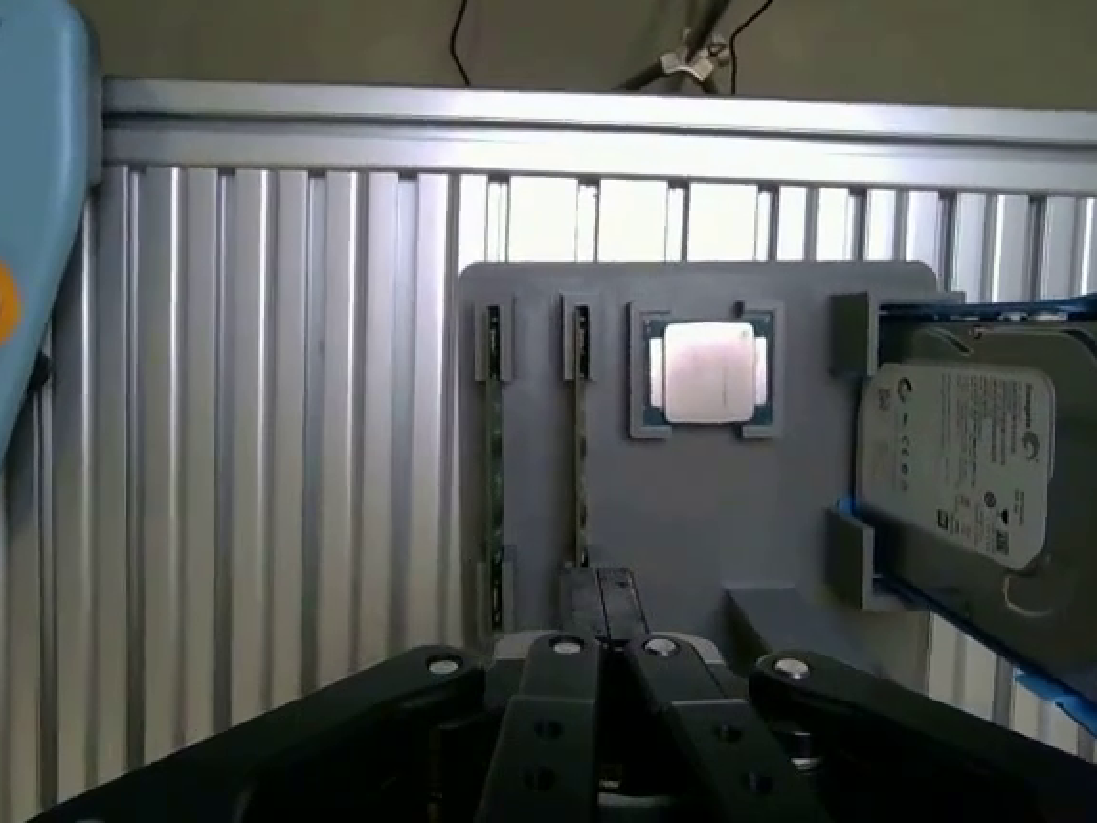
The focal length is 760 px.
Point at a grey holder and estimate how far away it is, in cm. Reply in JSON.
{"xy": [803, 314], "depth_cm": 32.6}
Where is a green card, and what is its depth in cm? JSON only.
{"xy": [492, 460], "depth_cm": 31.9}
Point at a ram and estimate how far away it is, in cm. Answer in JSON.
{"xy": [577, 443], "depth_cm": 32.4}
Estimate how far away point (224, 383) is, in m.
0.337
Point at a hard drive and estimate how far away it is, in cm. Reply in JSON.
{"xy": [985, 460], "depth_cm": 23.6}
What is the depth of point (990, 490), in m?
0.233
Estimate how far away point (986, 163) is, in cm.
33.1
